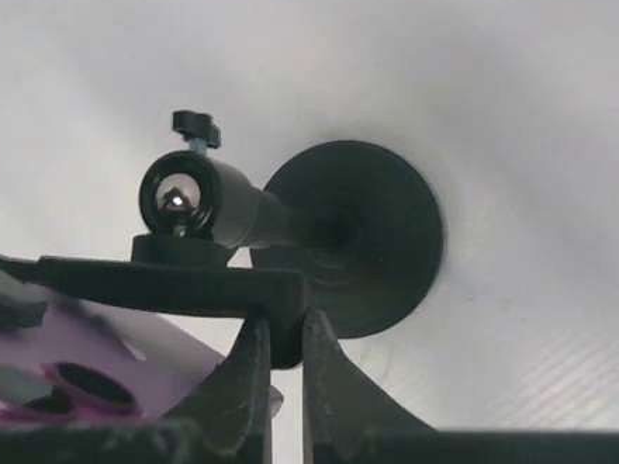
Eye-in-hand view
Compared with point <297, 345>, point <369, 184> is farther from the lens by 17.8 cm.
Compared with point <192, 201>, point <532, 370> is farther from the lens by 14.1 cm.
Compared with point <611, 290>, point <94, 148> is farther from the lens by 10.2 cm.
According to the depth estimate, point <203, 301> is 13.3 cm from the camera.
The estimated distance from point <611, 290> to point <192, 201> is 23.1 cm.
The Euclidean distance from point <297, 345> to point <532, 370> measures 20.3 cm.
